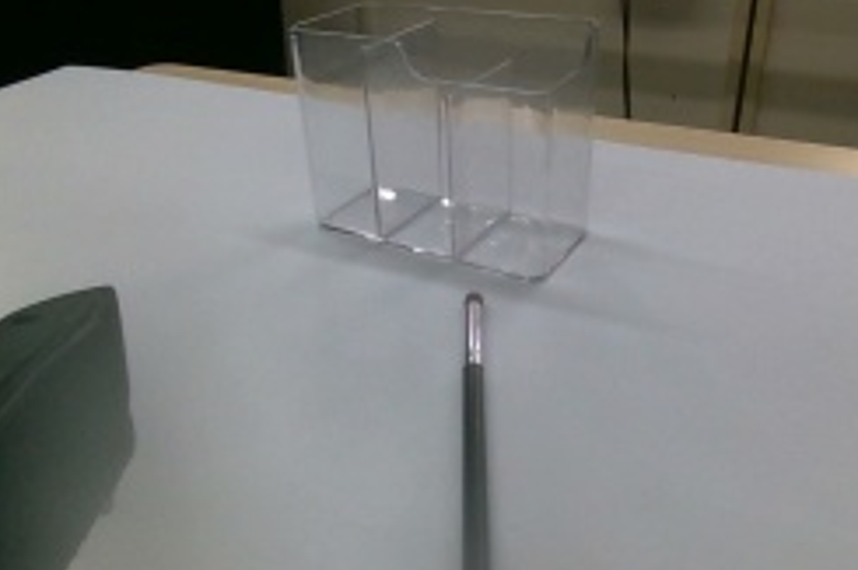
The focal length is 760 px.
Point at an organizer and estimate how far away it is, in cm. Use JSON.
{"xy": [443, 92], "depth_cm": 30.9}
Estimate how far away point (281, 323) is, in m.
0.312
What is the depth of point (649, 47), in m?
1.515
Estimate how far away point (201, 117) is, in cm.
55.0
